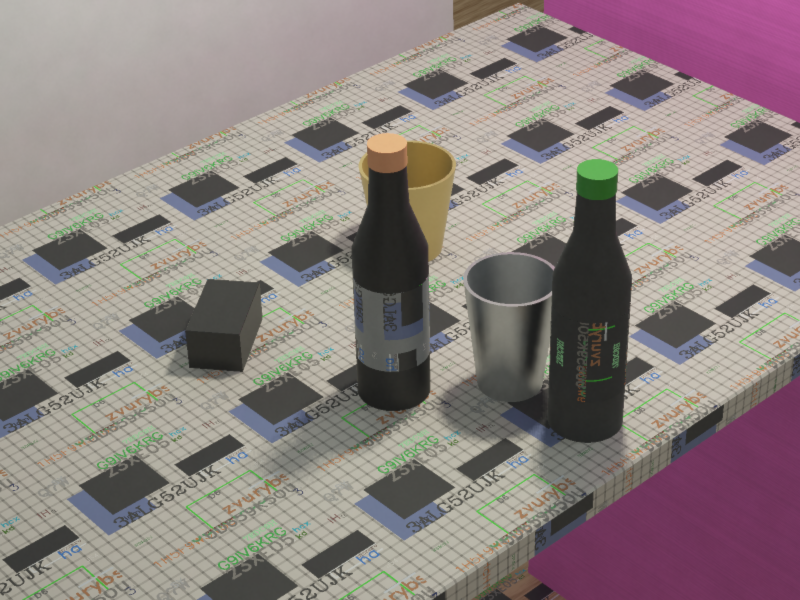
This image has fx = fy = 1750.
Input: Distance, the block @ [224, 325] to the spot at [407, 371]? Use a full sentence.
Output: The real-world distance between the block @ [224, 325] and the spot at [407, 371] is approximately 0.17 metres.
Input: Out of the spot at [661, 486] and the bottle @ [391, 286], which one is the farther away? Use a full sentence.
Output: Between the spot at [661, 486] and the bottle @ [391, 286], the greater distance from the camera belongs to the spot at [661, 486].
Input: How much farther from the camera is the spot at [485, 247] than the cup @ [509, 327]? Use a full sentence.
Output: Subtracting the depth of the cup @ [509, 327] from that of the spot at [485, 247] gives 0.24 metres.
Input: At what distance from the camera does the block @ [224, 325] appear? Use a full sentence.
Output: The picture puts the block @ [224, 325] at a depth of 1.45 metres.
